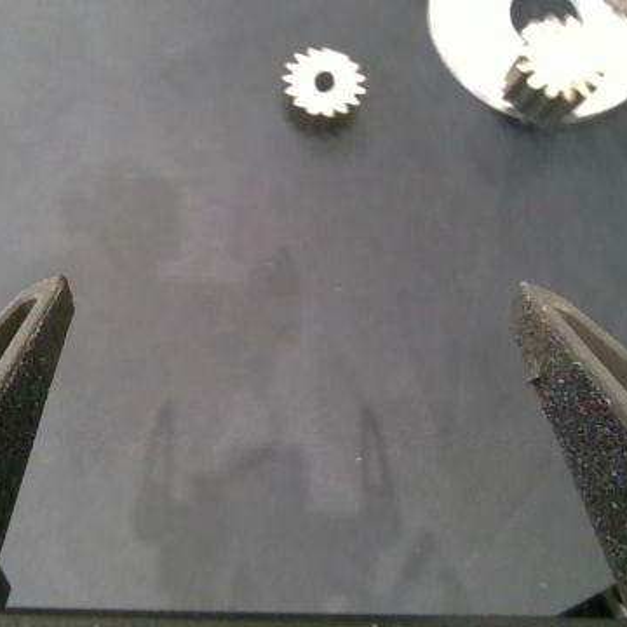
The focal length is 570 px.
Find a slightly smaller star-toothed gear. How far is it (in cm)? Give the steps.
Pixel: (323, 79)
Endpoints: (294, 55), (351, 111)
Apparent span = √((351 - 294)² + (111 - 55)²) = 80 px
Real span ≈ 4.5 cm
Distance = focal length × real span / apparent span = 570 × 4.5 / 80 = 32.1 cm
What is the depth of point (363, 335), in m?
0.305
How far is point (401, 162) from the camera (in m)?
0.325
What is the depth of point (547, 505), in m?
0.289
